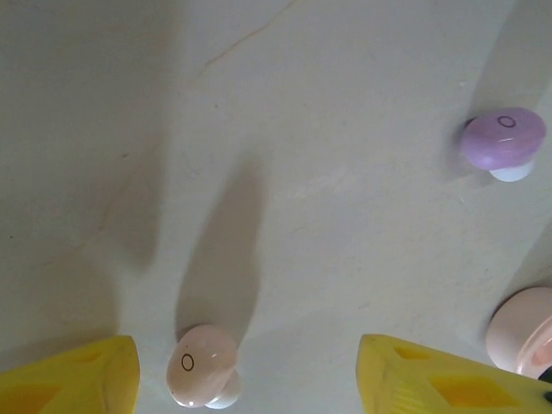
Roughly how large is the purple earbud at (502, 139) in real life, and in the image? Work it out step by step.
Physical size ≈ 1.9 cm
Opposite edges: (467, 125), (535, 153)
Apparent size = √((535 - 467)² + (153 - 125)²) = 74 px
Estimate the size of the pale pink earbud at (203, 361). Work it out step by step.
Physical size ≈ 2.0 cm
Opposite edges: (203, 325), (203, 405)
Apparent size = 405 - 325 = 80 px
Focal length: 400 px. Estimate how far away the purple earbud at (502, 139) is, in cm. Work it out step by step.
Depth = focal length × physical size / apparent size = 400 × 1.9 / 74 = 10.3 cm
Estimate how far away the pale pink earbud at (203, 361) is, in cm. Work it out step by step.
Depth = focal length × physical size / apparent size = 400 × 2.0 / 80 = 10.0 cm
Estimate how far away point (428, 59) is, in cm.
9.8
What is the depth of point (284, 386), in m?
0.128
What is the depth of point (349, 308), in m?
0.124
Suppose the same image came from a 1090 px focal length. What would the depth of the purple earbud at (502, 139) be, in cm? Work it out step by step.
Depth = focal length × physical size / apparent size = 1090 × 1.9 / 74 = 28.0 cm
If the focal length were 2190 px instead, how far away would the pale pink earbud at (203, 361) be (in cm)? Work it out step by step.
Depth = focal length × physical size / apparent size = 2190 × 2.0 / 80 = 54.8 cm
